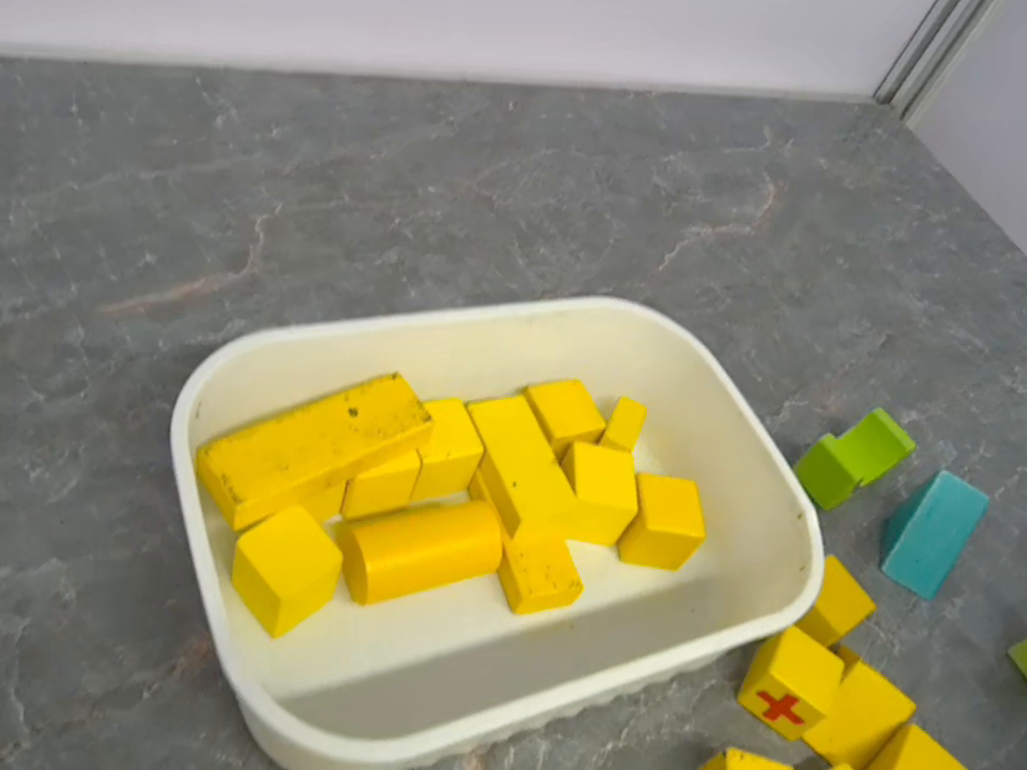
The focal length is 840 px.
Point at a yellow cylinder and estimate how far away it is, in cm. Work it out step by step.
Pixel: (420, 550)
Endpoints: (344, 567), (500, 532)
Size in the image = √((500 − 344)² + (567 − 532)²) = 160 px
Physical size ≈ 6.4 cm
Depth = focal length × physical size ÷ size in the image = 840 × 6.4 ÷ 160 = 33.6 cm
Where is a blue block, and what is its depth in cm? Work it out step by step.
Pixel: (927, 528)
Endpoints: (898, 582), (958, 479)
Size in the image = √((958 − 898)² + (582 − 479)²) = 119 px
Physical size ≈ 5.8 cm
Depth = focal length × physical size ÷ size in the image = 840 × 5.8 ÷ 119 = 40.9 cm
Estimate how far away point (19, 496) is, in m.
0.332
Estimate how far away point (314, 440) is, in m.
0.326
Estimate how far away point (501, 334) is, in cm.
37.5
